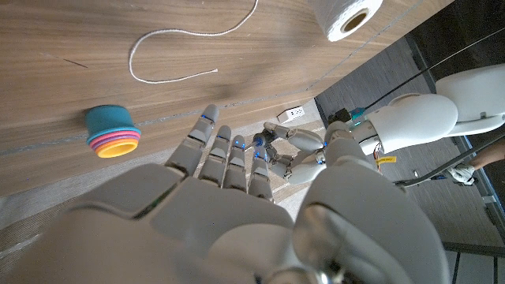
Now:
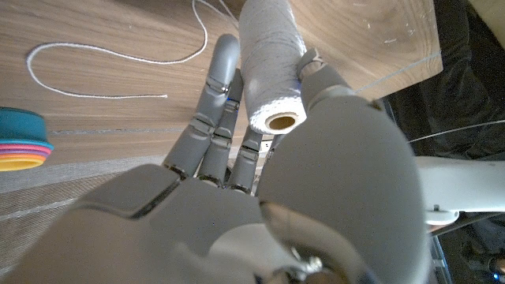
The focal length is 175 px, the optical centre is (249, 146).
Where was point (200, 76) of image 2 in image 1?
[246, 42]
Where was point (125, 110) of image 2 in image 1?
[184, 92]
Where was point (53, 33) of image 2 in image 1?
[150, 24]
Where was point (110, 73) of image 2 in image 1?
[180, 54]
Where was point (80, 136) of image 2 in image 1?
[147, 127]
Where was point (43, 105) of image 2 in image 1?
[129, 98]
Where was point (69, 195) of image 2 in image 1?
hidden
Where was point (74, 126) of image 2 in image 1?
[145, 117]
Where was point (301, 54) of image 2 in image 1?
out of view
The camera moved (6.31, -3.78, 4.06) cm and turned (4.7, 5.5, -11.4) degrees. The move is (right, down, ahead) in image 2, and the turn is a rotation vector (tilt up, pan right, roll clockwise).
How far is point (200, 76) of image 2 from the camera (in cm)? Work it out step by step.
In image 1: (246, 42)
Lens distortion: small, but non-square pixels can throw off triangulation
Depth by eye ~ 24.0 cm
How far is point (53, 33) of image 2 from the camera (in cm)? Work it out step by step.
In image 1: (150, 24)
Lens distortion: small, but non-square pixels can throw off triangulation
Depth by eye ~ 14.2 cm
